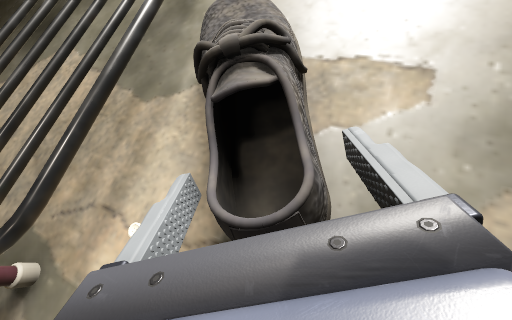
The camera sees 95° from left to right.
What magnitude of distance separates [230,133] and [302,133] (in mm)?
87

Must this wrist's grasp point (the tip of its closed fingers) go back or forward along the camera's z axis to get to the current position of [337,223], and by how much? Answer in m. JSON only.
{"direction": "back", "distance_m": 0.093}

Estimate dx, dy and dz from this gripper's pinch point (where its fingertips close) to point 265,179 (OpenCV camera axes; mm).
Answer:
(1, 11, 21)

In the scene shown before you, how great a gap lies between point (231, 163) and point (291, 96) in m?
0.08

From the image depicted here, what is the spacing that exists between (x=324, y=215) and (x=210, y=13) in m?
0.22

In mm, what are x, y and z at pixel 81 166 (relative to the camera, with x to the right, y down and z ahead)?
(-198, 7, 268)

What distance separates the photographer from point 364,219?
0.06m

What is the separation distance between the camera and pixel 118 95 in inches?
11.68

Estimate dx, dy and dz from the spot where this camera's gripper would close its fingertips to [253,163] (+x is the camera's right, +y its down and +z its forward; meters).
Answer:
(-0.009, -0.001, 0.028)

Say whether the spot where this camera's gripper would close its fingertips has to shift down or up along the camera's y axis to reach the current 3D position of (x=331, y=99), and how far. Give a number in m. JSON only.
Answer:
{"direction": "up", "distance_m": 0.059}

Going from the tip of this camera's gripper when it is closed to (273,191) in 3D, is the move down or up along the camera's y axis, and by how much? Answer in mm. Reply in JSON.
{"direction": "down", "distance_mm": 19}

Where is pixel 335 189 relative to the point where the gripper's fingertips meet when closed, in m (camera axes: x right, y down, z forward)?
(0.056, 0.020, 0.030)

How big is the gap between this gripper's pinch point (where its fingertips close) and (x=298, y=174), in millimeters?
30

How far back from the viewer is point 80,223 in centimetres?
23.9

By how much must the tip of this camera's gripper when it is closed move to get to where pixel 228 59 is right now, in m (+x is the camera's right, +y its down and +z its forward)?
(-0.025, -0.070, 0.000)

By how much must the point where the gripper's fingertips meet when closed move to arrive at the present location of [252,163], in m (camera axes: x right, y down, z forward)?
(-0.009, -0.001, 0.029)

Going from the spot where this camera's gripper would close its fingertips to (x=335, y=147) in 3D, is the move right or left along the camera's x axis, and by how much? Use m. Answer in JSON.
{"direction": "right", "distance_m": 0.060}

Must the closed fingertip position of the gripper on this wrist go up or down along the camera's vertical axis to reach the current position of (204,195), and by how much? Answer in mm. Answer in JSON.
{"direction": "down", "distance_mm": 29}

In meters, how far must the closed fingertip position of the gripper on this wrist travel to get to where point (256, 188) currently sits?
0.03

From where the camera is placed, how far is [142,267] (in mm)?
72
